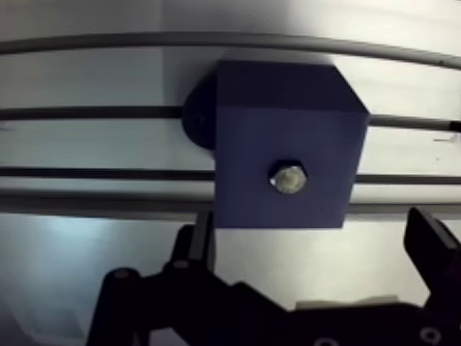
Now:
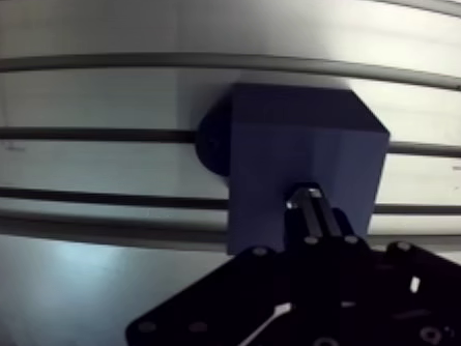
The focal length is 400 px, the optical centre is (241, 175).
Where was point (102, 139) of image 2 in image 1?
[91, 116]
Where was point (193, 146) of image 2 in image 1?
[179, 121]
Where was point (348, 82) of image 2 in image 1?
[331, 58]
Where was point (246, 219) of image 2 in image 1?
[231, 193]
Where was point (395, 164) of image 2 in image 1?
[377, 136]
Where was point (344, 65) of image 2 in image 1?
[328, 42]
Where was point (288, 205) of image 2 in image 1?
[272, 182]
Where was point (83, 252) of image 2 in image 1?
[76, 225]
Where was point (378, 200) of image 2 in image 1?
[360, 170]
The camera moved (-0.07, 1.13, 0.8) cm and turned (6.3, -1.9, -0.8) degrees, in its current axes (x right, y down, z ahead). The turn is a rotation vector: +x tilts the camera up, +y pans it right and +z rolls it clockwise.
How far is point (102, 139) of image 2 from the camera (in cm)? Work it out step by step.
Match in image 1: (91, 116)
Lens distortion: too large to triangulate
Depth ≈ 25.4 cm
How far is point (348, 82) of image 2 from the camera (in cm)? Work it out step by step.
Match in image 1: (331, 58)
Lens distortion: too large to triangulate
Depth ≈ 23.5 cm
